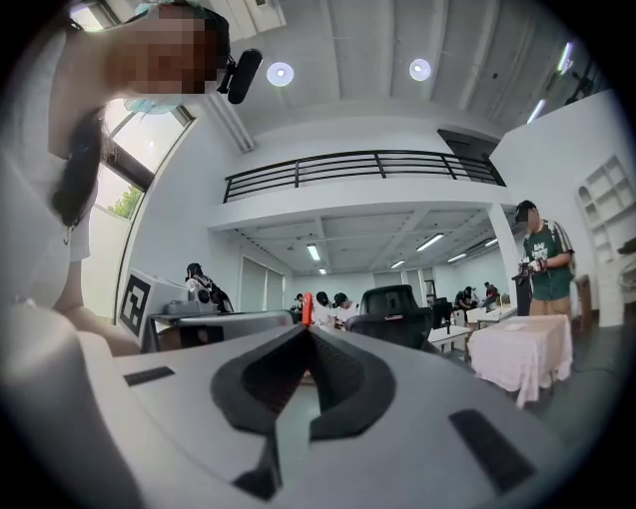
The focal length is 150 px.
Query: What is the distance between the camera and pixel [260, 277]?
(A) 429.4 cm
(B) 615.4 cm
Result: (A)
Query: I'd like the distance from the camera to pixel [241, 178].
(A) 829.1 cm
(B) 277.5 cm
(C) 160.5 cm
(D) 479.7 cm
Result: (B)
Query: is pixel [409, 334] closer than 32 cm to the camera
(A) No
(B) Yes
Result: (A)
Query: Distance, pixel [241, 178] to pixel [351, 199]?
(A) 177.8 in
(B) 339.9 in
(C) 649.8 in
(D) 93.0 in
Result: (D)
